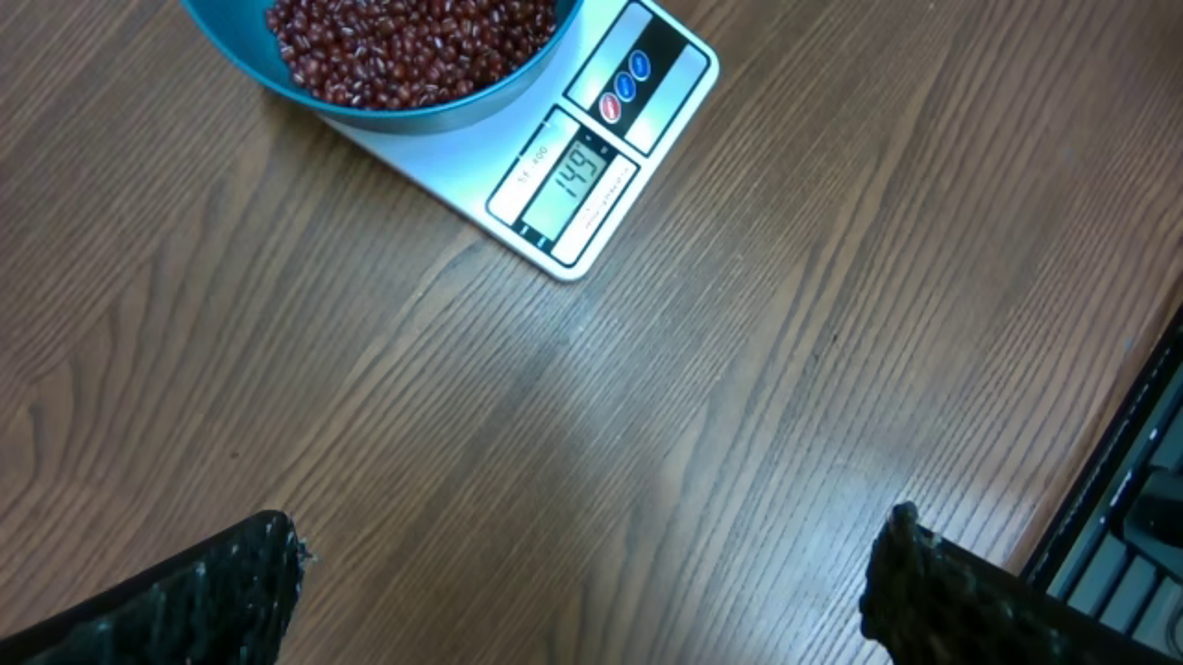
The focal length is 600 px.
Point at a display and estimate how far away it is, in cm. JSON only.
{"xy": [577, 172], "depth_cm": 31.3}
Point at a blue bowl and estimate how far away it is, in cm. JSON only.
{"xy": [224, 30], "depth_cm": 23.2}
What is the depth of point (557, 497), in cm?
32.0
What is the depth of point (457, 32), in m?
0.27
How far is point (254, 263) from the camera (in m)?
0.31
